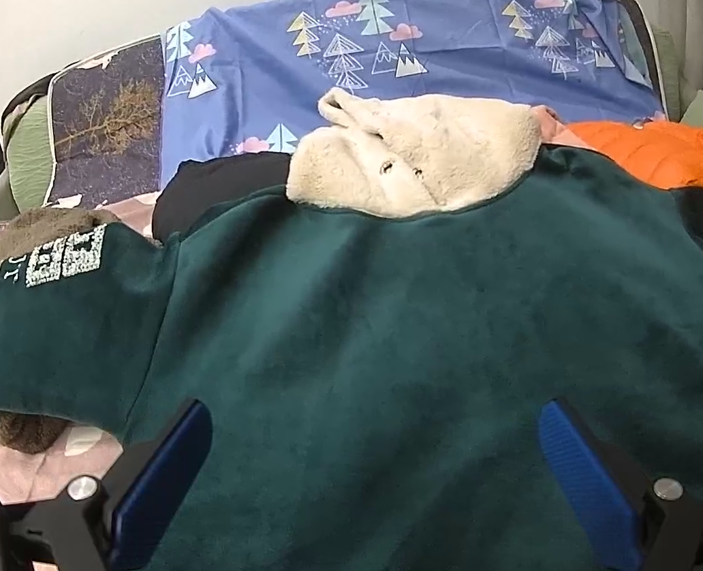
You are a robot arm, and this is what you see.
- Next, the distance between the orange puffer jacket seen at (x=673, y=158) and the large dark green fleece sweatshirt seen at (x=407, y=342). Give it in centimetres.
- Approx. 40.7 centimetres
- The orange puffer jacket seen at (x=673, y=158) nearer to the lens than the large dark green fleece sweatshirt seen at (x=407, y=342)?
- No
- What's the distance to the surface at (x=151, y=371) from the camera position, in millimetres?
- Approx. 254 millimetres
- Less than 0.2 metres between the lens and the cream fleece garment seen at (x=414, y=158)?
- No
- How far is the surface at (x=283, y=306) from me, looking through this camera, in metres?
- Approx. 0.284 metres
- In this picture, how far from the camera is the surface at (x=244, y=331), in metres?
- Approx. 0.278 metres
